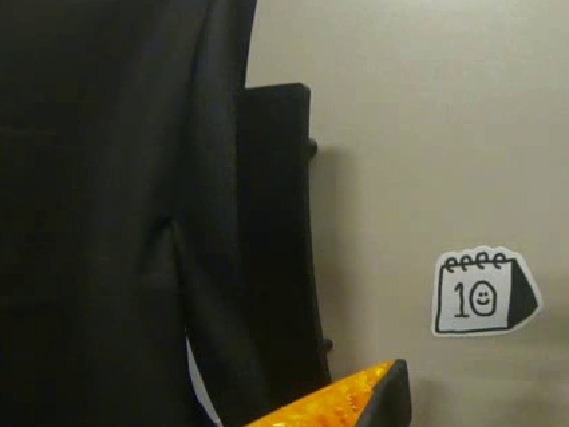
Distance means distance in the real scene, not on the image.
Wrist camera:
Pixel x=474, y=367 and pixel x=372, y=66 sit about 14.6 centimetres from each other.
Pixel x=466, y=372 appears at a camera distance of 15.4 centimetres.
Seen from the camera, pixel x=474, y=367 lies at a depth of 15.2 centimetres.
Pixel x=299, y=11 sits 17.9 centimetres from the camera.
